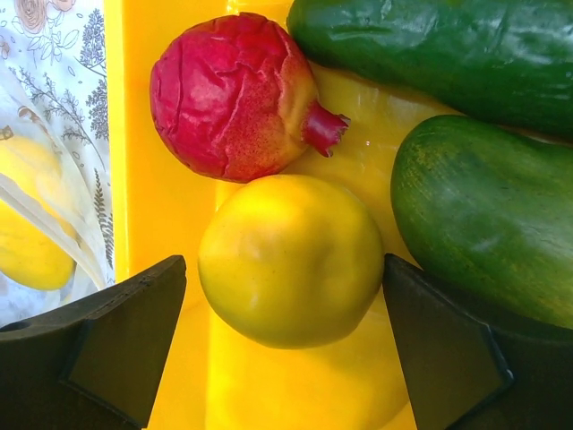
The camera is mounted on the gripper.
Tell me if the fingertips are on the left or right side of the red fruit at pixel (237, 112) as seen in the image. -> right
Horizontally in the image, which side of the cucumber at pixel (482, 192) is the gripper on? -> left
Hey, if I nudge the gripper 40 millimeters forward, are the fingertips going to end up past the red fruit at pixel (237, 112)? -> yep
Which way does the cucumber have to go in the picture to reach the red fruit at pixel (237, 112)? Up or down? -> up
